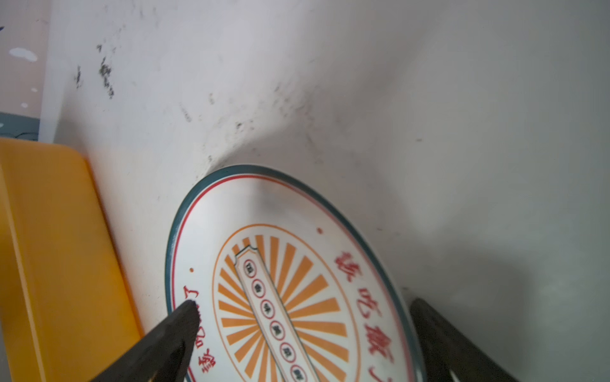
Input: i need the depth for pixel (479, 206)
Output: 8.1 cm
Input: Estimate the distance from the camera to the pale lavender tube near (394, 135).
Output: Not found
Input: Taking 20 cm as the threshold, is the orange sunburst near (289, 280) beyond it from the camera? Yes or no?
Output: No
